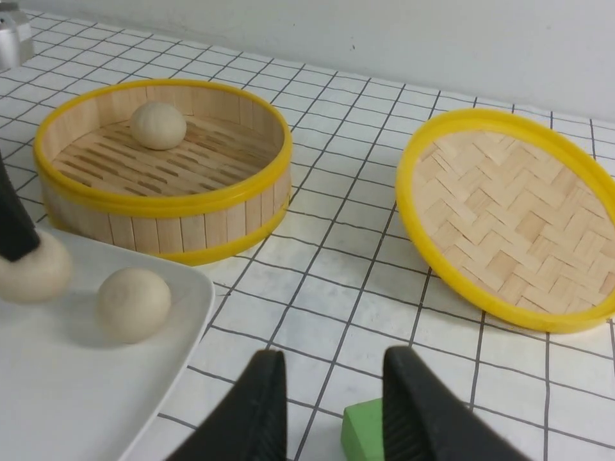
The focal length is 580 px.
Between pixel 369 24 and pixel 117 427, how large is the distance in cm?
58.1

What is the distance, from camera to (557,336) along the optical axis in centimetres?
43.6

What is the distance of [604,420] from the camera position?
0.378m

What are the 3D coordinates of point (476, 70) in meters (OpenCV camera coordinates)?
(0.211, -0.200, 0.732)

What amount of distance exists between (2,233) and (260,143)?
26.7 cm

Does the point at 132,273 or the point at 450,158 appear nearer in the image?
the point at 132,273

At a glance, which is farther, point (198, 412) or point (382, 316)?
point (382, 316)

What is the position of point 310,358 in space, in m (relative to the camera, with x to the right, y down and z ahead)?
(0.002, 0.090, 0.406)

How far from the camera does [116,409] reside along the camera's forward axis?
14.23 inches

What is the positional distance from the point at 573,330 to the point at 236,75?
532 mm

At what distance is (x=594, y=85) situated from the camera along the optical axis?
0.692 metres

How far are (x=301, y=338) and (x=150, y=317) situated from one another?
0.353 ft

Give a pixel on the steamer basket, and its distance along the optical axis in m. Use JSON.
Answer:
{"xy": [163, 205], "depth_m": 0.441}

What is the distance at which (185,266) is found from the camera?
1.431 ft

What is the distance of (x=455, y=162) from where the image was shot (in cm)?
51.0

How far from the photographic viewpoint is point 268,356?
111mm

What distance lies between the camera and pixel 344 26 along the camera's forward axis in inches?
29.81
